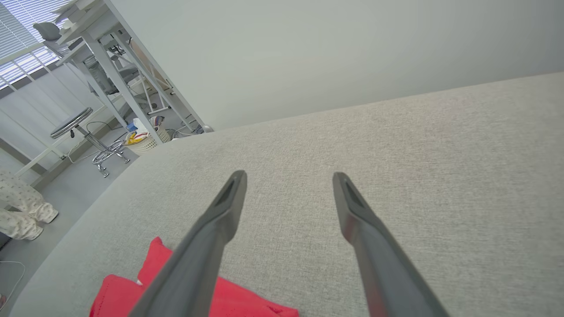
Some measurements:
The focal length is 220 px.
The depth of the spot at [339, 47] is 50 centimeters.
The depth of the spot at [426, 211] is 19 centimeters.
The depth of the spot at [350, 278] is 18 centimeters.
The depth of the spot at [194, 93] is 77 centimeters.
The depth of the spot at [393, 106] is 34 centimeters.
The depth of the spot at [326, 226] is 22 centimeters.
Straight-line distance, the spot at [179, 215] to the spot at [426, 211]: 32 centimeters.
